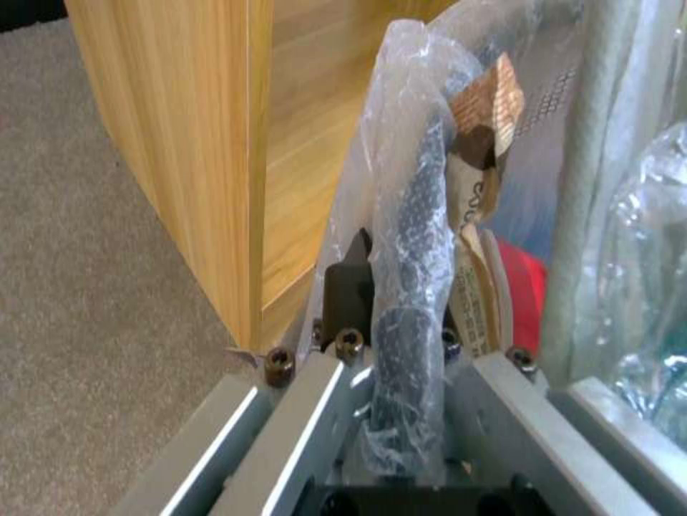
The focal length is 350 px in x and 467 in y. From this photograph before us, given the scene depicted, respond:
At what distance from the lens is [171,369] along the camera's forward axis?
39.8 centimetres

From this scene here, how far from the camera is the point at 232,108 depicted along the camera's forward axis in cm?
21.6

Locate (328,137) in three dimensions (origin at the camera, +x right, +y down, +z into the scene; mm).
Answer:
(-19, -125, 482)

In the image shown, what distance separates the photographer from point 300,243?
0.394m

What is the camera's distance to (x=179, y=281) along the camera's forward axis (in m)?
0.451

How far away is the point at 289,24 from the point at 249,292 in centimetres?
41.2

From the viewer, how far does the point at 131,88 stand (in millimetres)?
363

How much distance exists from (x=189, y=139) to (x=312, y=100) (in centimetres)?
25.2

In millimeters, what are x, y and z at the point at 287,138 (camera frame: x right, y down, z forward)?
(-74, -120, 465)

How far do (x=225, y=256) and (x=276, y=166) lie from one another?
5.49 inches

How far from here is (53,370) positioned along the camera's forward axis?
0.376 m

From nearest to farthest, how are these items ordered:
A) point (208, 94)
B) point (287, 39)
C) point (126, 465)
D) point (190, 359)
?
point (208, 94) < point (126, 465) < point (190, 359) < point (287, 39)

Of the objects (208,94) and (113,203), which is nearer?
(208,94)

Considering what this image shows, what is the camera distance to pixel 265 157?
9.27 inches

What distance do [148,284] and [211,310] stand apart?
0.084 metres

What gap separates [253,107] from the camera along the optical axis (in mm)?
205

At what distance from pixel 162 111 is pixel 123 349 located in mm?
215

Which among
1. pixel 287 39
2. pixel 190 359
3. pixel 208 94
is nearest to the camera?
pixel 208 94

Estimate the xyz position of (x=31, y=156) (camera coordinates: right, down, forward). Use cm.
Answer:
(-43.9, -10.8, 48.9)

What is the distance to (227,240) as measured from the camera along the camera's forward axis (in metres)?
0.310

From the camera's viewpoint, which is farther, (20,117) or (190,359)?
(20,117)

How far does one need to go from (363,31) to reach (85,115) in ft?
1.540
